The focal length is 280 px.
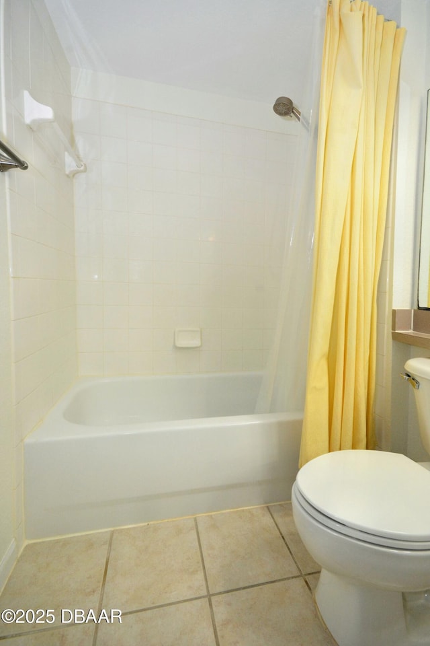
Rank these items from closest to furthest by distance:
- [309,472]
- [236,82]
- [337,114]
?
[309,472] < [337,114] < [236,82]

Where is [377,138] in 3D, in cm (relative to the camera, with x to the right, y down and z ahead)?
(66, -74, 115)

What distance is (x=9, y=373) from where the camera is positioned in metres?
0.98

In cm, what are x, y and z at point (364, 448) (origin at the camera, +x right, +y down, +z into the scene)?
(64, 54, 122)

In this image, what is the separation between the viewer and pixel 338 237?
1106mm

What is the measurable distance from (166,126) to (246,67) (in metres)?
0.57

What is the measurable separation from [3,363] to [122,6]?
5.36 feet

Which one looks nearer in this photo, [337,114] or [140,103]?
[337,114]

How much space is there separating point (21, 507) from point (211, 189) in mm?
1979

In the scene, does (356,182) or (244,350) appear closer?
(356,182)

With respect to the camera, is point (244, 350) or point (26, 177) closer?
point (26, 177)

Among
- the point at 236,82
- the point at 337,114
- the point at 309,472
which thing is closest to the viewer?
the point at 309,472

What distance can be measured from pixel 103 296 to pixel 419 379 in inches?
67.4

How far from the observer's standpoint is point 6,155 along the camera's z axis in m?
0.89

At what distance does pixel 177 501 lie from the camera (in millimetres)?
1225

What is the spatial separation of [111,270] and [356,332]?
148cm

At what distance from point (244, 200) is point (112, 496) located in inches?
75.3

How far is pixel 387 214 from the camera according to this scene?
122 centimetres

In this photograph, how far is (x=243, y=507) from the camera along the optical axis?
1.30 m

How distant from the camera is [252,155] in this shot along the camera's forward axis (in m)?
2.02

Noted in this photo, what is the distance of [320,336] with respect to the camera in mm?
1134

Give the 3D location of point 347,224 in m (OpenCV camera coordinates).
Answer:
(0.52, -0.39, 1.12)

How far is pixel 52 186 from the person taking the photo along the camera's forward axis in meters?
1.40
